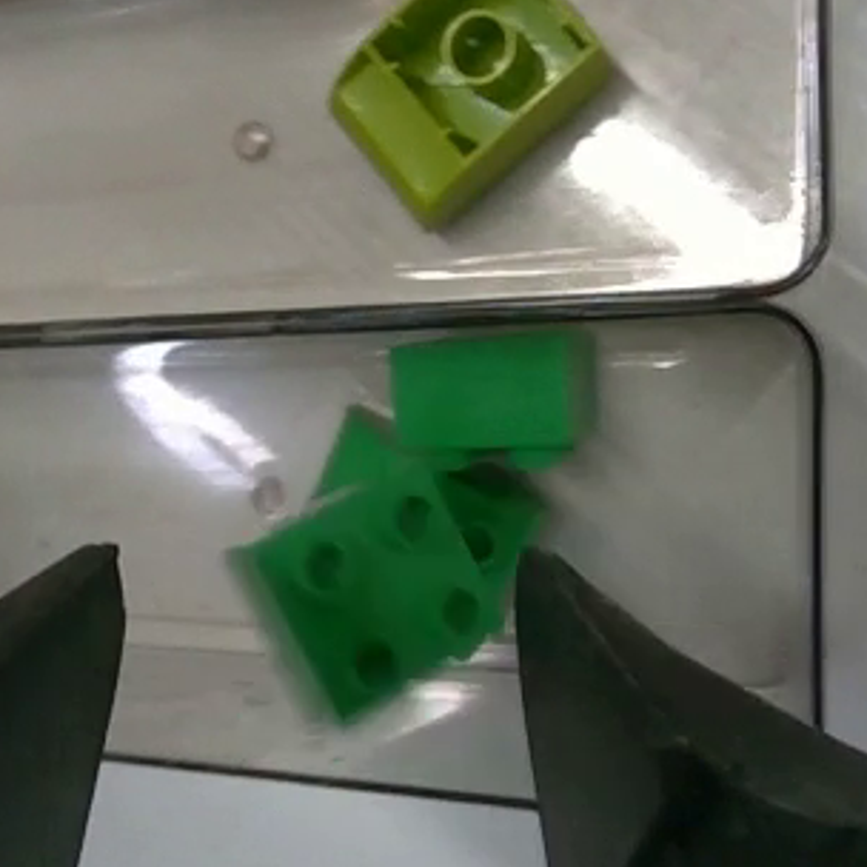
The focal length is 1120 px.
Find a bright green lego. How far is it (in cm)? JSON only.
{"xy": [483, 61], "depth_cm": 20.3}
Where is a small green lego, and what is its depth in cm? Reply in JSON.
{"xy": [509, 397], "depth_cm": 19.7}
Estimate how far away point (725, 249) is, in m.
0.210
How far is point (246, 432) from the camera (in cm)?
25.0
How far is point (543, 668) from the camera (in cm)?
12.5
